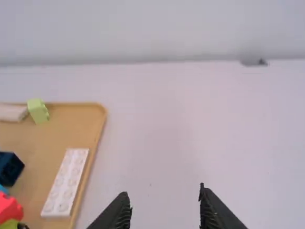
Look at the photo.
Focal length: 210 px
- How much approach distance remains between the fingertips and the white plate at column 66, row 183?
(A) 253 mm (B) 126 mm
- B
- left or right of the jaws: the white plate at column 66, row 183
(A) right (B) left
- B
